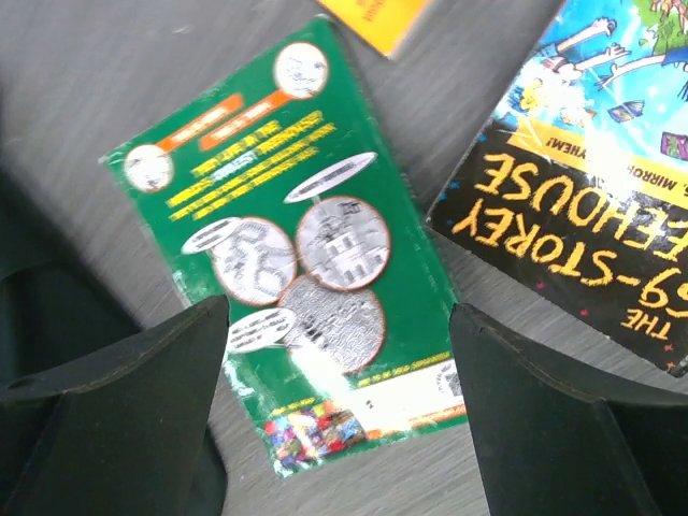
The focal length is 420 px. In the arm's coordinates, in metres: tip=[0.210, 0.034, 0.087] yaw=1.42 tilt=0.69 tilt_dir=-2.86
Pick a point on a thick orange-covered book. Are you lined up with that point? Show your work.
Thick orange-covered book: pixel (383, 22)
Going straight down, the gripper lands at: (375, 269)
Error right in the picture: about -0.002 m
Error up in the picture: about 0.108 m
Picture right, in the arm's axes = (cos(yaw), sin(yaw)) = (cos(1.42), sin(1.42)) = (0.150, 0.989)
Picture up, in the arm's axes = (-sin(yaw), cos(yaw)) = (-0.989, 0.150)
Move = error right * picture right + error up * picture up = -0.002 * (0.150, 0.989) + 0.108 * (-0.989, 0.150) = (-0.107, 0.014) m
New position = tip + move = (0.210, 0.034) + (-0.107, 0.014) = (0.103, 0.048) m
Length of the move = sqrt((-0.107)^2 + 0.014^2) = 0.108 m
Lined up (within 0.02 m)? 0.108 >= 0.02, so no
